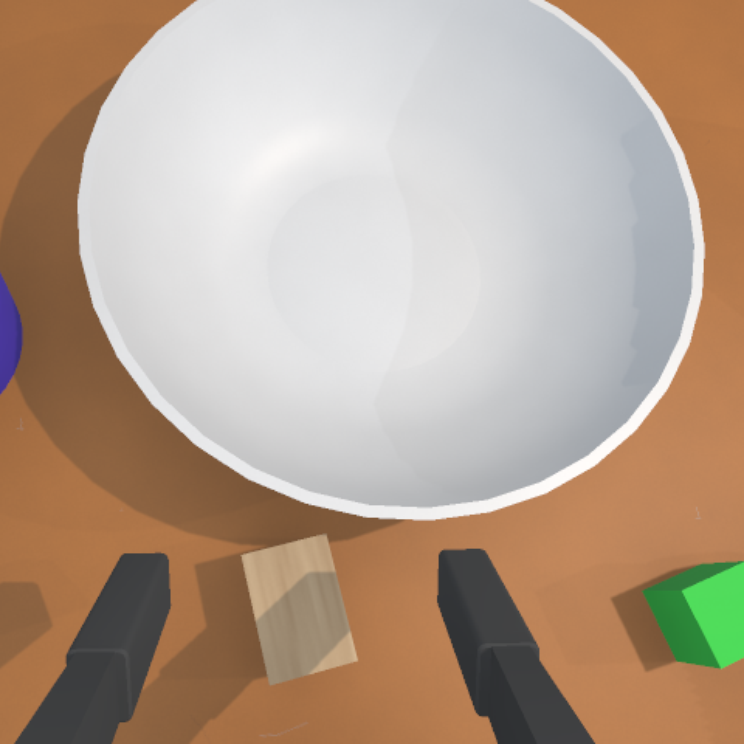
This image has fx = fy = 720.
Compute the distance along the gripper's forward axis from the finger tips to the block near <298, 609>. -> 1.1 inches
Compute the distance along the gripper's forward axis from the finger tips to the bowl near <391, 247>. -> 3.9 inches
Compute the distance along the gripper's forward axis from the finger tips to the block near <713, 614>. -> 1.3 inches
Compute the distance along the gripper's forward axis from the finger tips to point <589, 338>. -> 2.7 inches
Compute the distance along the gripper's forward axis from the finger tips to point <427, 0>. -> 4.1 inches
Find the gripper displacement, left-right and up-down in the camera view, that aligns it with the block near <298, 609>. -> 0.1 inches left, 0.9 inches down
